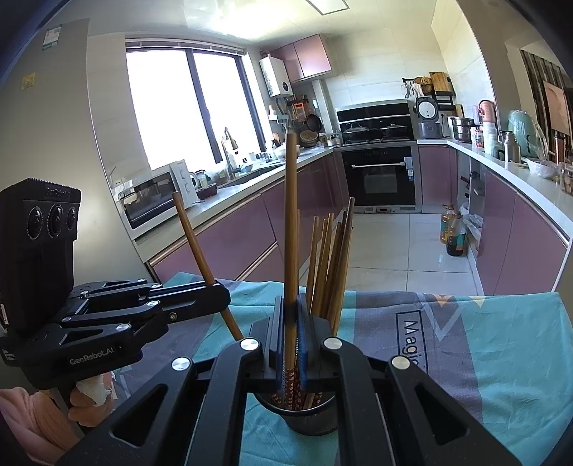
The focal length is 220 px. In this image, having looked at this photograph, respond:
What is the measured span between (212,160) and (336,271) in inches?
75.50

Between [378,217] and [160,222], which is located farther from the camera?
[378,217]

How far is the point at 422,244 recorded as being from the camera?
1615 mm

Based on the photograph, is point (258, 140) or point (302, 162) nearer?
point (302, 162)

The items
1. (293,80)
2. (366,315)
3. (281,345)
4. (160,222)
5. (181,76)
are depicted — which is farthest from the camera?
(293,80)

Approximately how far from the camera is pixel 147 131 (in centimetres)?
116.3

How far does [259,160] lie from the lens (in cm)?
207.7

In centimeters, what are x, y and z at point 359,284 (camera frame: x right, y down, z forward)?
(47.9, 24.9, 143.8)

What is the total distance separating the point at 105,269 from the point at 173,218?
525 millimetres

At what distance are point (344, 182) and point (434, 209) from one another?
1.053 m

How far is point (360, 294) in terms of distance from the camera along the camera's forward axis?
1.103 feet

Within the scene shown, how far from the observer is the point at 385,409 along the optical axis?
2.16 inches

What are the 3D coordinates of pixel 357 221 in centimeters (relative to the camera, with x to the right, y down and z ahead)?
(74.4, -28.2, 228.4)

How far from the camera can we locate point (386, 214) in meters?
2.250

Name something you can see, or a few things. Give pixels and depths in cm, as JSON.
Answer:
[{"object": "upright chopstick", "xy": [292, 215], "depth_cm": 11.2}]

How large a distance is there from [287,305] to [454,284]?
150.8 cm

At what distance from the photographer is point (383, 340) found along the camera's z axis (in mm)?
258

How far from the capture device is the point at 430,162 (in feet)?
5.652
